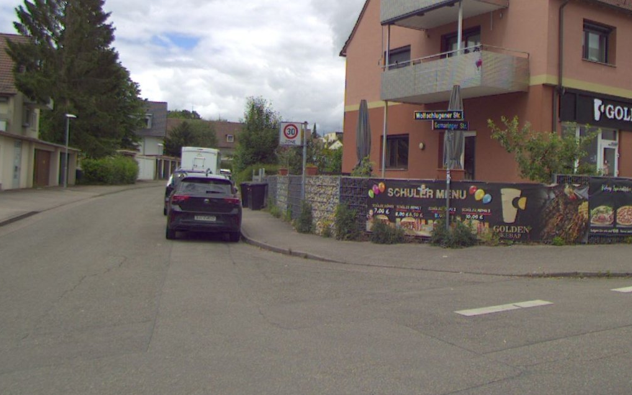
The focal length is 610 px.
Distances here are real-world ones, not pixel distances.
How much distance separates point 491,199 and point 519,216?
69 cm

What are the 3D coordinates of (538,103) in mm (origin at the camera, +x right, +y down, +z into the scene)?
(6850, -2774, 18530)

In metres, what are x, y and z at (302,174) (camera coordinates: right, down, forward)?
(-0.34, -0.61, 16.48)

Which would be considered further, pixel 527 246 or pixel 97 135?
pixel 97 135

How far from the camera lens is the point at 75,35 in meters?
44.9

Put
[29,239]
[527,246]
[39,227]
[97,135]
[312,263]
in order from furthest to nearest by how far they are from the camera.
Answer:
[97,135], [39,227], [29,239], [527,246], [312,263]

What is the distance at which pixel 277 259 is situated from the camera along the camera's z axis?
10.8 m

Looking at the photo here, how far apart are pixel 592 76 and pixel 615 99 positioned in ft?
5.21

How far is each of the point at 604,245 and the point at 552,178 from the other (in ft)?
5.51

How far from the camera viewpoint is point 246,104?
3394 centimetres

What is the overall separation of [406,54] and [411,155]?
3933 millimetres

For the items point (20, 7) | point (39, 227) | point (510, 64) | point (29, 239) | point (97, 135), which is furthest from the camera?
point (97, 135)

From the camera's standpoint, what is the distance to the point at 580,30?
783 inches

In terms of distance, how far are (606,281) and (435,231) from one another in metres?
4.54

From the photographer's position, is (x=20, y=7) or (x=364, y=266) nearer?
(x=364, y=266)

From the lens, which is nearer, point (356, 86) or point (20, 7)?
point (356, 86)

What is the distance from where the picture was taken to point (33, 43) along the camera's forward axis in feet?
145

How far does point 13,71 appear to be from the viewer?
42.8m

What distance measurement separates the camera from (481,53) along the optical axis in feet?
58.7

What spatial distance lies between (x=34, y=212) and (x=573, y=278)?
14970 mm

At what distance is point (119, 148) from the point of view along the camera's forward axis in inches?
2242

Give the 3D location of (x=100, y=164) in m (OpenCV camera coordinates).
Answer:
(-15.78, -2.35, 45.10)

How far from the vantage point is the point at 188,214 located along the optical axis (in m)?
14.2
